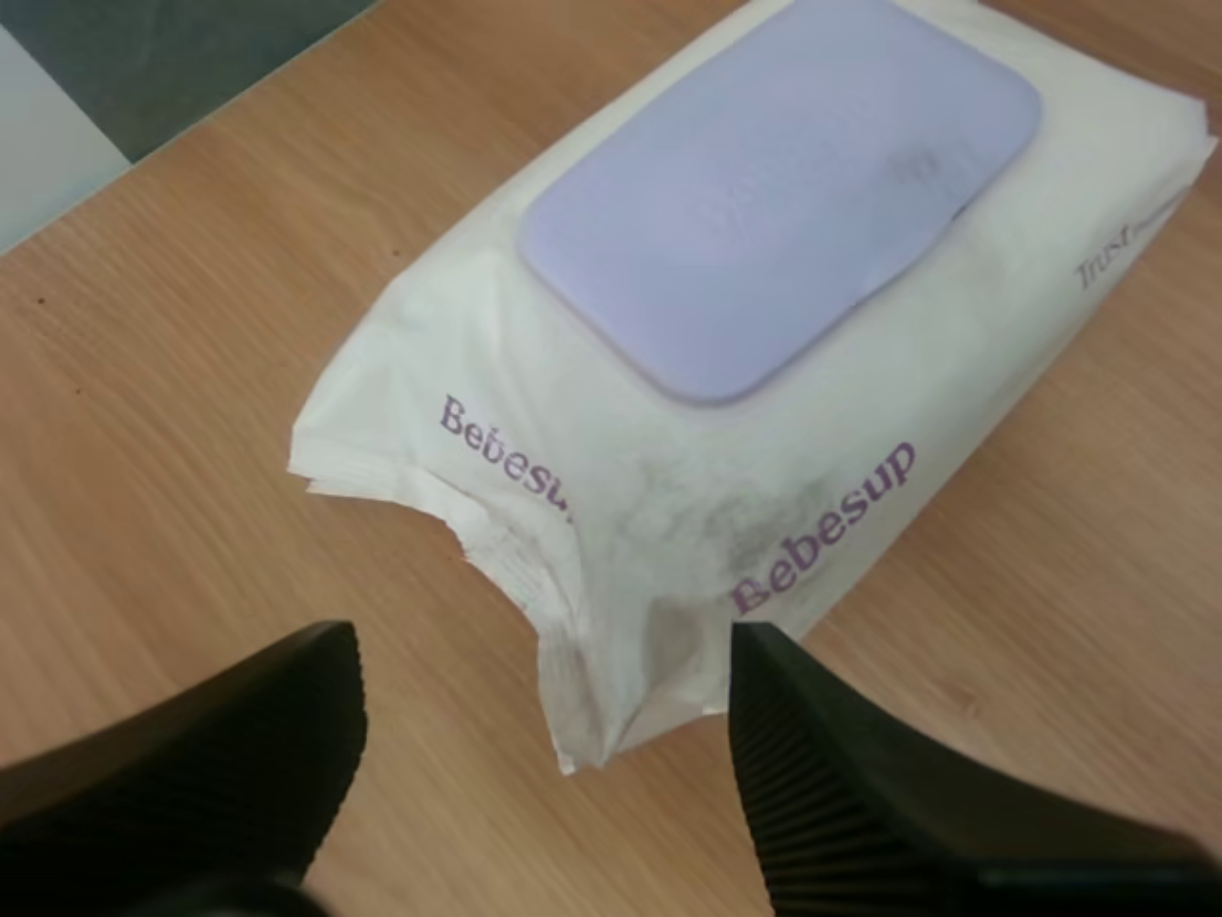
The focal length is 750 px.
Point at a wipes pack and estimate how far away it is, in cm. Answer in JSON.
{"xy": [631, 554], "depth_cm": 14.5}
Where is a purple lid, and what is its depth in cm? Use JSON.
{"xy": [783, 193], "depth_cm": 15.2}
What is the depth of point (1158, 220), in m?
0.171
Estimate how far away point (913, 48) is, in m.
0.164
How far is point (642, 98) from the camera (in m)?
0.179
